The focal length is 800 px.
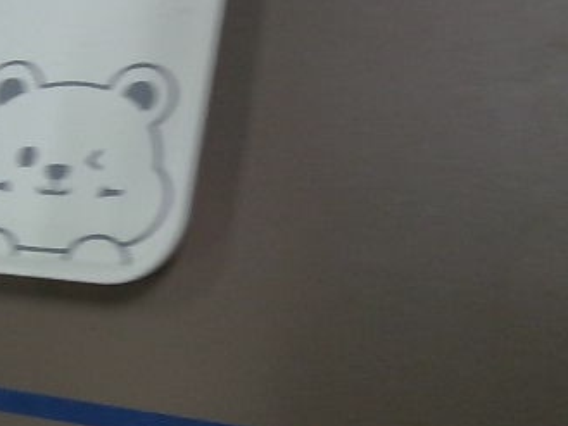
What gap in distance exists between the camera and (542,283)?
13.56 inches

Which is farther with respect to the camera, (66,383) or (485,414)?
(66,383)

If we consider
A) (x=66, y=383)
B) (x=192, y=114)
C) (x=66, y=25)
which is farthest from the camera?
(x=66, y=25)

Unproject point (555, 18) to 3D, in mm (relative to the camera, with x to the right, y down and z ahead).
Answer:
(122, -89, 379)

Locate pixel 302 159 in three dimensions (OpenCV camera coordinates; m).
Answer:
(0.008, -0.025, 0.373)

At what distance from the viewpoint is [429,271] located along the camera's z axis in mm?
352

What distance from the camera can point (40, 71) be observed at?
0.410 m

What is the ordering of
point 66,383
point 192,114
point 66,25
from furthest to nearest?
1. point 66,25
2. point 192,114
3. point 66,383

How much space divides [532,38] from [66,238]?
235mm

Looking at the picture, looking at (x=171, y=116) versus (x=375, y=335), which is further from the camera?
(x=171, y=116)

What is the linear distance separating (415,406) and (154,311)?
0.396 ft

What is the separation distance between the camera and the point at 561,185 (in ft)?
1.165

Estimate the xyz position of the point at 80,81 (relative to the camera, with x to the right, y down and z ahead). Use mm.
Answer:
(-106, -68, 404)

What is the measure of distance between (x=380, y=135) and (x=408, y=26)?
0.186 feet

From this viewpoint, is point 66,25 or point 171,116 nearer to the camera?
point 171,116

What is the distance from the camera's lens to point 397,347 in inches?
13.58

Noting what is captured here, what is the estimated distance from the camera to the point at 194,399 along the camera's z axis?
351mm

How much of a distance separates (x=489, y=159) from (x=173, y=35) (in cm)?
16.6

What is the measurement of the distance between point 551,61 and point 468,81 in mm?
36

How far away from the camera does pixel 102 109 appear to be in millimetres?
397

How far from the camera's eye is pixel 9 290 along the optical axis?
0.378m

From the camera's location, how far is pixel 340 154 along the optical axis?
0.372 meters

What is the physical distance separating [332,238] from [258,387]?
0.073m
